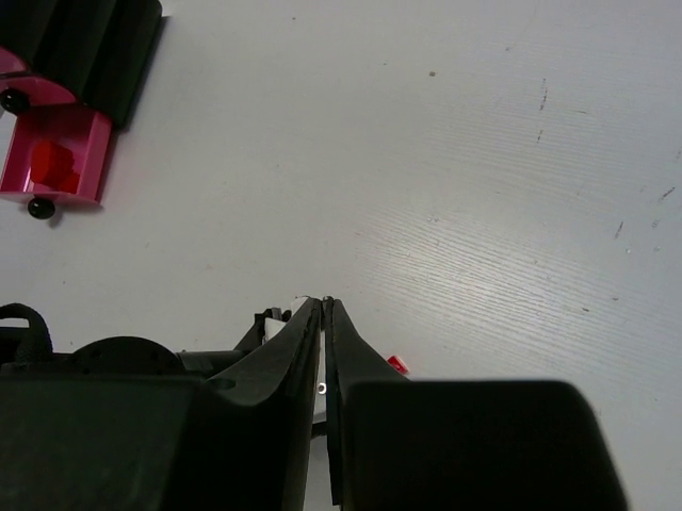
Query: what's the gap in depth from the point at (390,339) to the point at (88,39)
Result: 0.136 meters
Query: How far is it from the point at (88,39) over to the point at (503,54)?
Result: 0.480 meters
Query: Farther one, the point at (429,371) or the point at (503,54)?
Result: The point at (503,54)
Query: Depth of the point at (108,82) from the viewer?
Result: 0.534 meters
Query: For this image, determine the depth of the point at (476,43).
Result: 0.413 meters
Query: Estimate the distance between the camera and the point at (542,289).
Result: 0.332 meters
